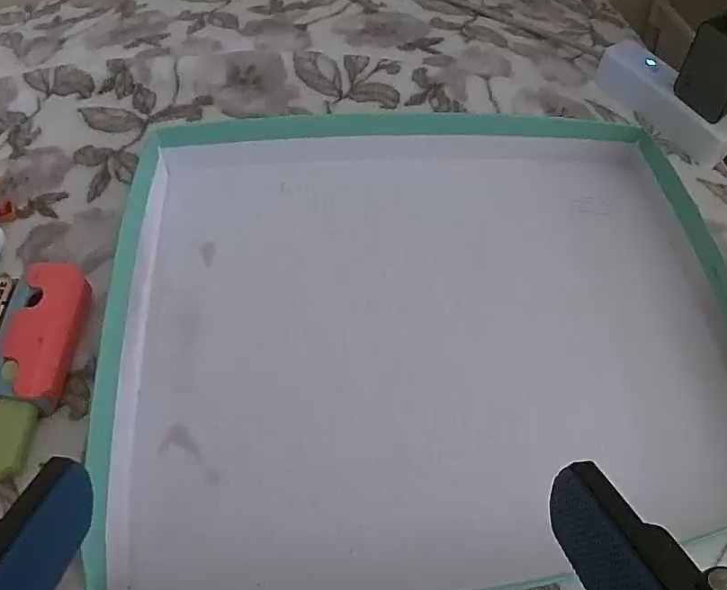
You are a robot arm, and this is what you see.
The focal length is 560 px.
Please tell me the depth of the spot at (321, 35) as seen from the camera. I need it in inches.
14.9

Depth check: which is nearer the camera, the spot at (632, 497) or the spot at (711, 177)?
spot at (632, 497)

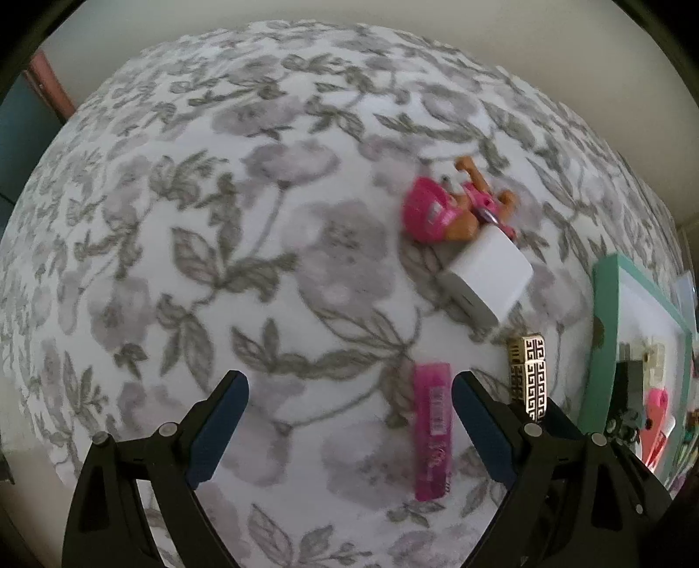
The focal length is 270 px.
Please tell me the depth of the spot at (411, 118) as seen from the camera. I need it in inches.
6.9

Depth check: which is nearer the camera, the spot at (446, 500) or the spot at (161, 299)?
spot at (446, 500)

